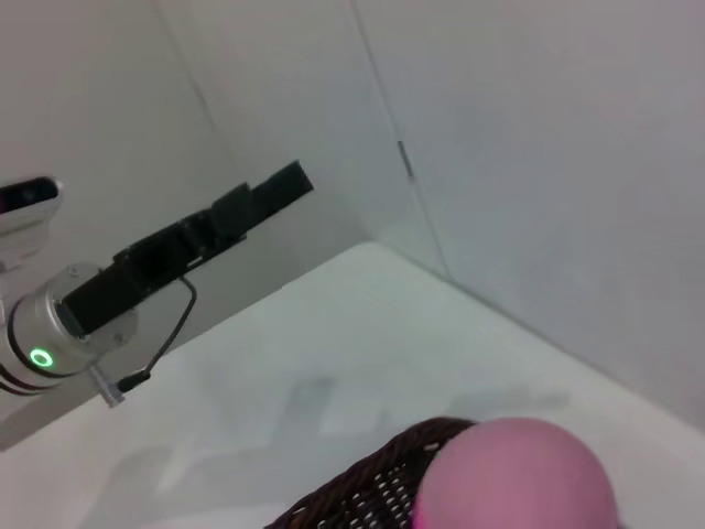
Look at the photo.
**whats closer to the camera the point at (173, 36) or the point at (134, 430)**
Going with the point at (134, 430).

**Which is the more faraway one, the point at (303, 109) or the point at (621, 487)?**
Probably the point at (303, 109).

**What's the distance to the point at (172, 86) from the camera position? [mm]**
Maybe 1032 mm.

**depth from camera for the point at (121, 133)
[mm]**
Roughly 1009 mm.

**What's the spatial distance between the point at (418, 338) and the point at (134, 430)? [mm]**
Looks like 297 mm.

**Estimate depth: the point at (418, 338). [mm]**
Its depth is about 618 mm.

